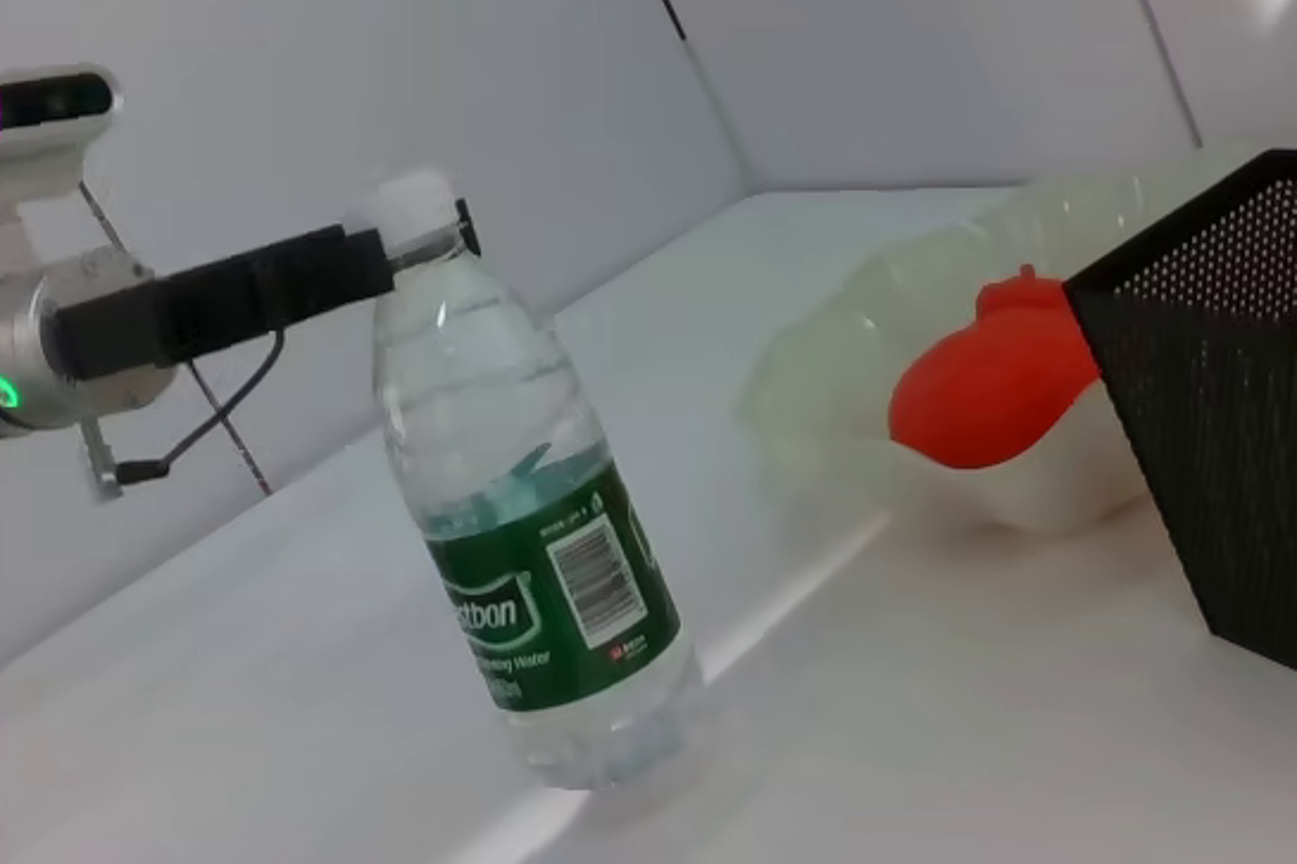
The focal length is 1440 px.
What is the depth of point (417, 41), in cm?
94.6
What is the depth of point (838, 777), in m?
0.408
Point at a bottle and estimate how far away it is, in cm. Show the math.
Location: (500, 458)
Opposite edges: (383, 189), (638, 774)
Span in the image = sqrt((638 - 383)^2 + (774 - 189)^2) = 638 px
Actual span ≈ 17.8 cm
Distance = focal length * actual span / span in the image = 1440 * 17.8 / 638 = 40.2 cm
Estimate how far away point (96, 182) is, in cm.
88.1
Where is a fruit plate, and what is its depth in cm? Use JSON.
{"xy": [812, 405], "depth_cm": 54.6}
